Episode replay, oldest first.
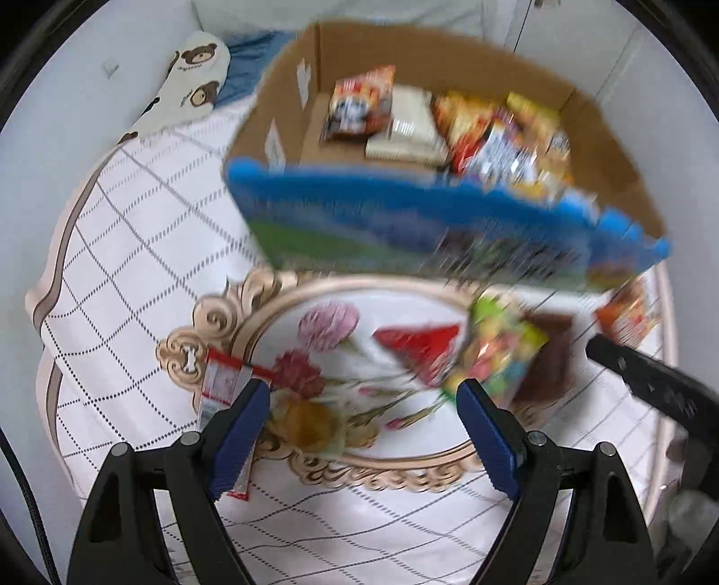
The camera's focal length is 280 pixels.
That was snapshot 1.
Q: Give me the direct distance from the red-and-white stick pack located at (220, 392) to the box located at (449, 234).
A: 18.7 cm
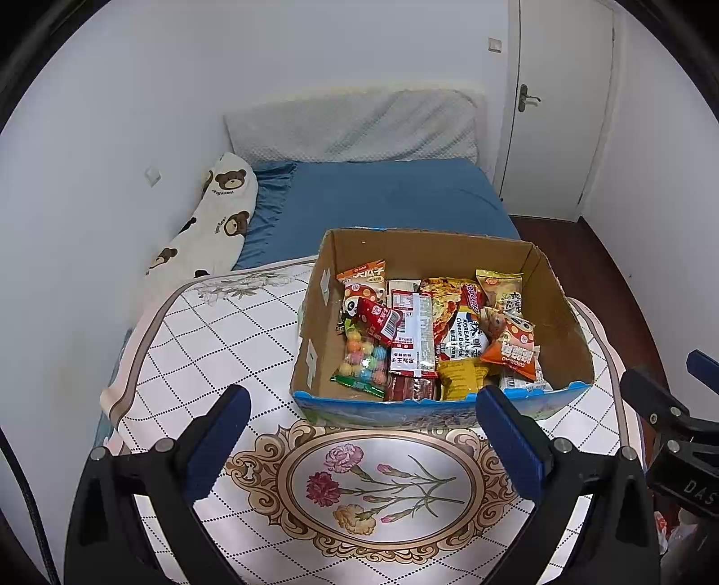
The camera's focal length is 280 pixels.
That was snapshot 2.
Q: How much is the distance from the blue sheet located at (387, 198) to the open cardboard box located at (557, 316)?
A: 96.6 cm
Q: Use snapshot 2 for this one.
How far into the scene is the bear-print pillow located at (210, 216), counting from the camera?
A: 104.3 cm
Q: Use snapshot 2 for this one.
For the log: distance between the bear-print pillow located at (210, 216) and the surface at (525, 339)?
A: 120.9 cm
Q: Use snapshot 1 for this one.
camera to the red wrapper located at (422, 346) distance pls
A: 19.1 cm
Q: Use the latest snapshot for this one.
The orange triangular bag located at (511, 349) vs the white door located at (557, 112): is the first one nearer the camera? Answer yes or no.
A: yes
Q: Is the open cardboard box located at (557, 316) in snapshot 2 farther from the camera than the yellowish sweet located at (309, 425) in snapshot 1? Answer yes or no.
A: yes
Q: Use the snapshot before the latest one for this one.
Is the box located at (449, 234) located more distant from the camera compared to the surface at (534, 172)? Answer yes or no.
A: no
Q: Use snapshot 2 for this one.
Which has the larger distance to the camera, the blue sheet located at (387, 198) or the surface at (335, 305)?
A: the blue sheet located at (387, 198)
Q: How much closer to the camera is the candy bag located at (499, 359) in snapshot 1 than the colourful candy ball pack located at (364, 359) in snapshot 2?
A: 13.4 cm
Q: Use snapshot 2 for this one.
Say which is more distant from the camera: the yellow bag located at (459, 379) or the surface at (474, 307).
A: the surface at (474, 307)
